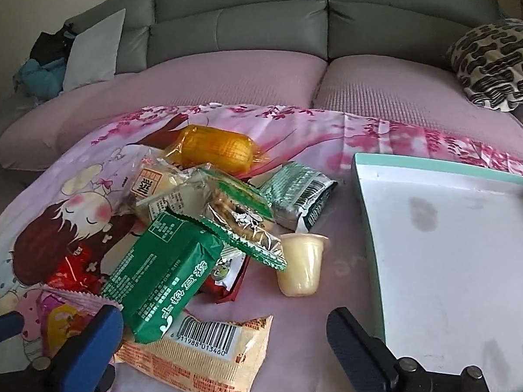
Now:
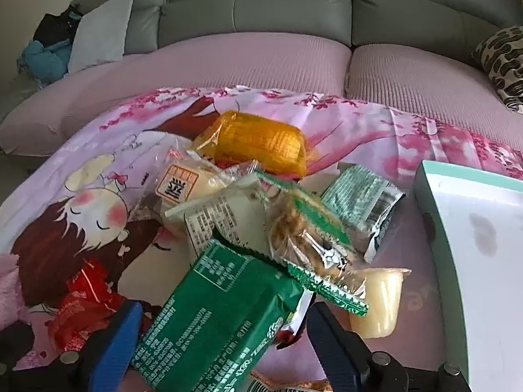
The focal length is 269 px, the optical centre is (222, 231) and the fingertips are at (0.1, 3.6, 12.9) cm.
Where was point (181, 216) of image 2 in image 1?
[147, 204]
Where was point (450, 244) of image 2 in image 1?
[368, 217]
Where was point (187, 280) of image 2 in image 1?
[143, 237]
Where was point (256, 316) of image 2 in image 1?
[184, 256]
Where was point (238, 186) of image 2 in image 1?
[190, 181]
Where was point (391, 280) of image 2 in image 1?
[309, 245]
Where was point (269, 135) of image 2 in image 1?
[222, 143]
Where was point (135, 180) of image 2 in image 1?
[118, 184]
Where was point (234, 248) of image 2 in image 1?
[176, 215]
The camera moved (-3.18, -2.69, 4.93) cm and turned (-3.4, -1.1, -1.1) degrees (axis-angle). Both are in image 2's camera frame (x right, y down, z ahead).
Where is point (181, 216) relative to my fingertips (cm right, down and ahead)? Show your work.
Match in image 1: (147, 204)
Lens distortion: too large to triangulate
Estimated depth ≈ 16.7 cm
Right of the camera = (x − centre x) × depth / focal length = (181 − 222) × 16.7 / 269 = -2.5 cm
Down from the camera = (y − centre y) × depth / focal length = (216 − 231) × 16.7 / 269 = -0.9 cm
Offset = (right, down, depth) − fingertips = (-2.5, -0.9, 16.7) − (0.1, 3.6, 12.9) = (-2.6, -4.5, 3.8) cm
Would the fingertips close on that exact spot? no
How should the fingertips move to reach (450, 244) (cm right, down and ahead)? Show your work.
Match in image 1: (368, 217)
Lens distortion: too large to triangulate
Estimated depth ≈ 12.3 cm
Right of the camera ≈ 14.3 cm
Down from the camera ≈ 0.8 cm
Offset = (right, down, depth) − fingertips = (14.3, 0.8, 12.3) − (0.1, 3.6, 12.9) = (14.2, -2.8, -0.6) cm
Would the fingertips close on that exact spot? no
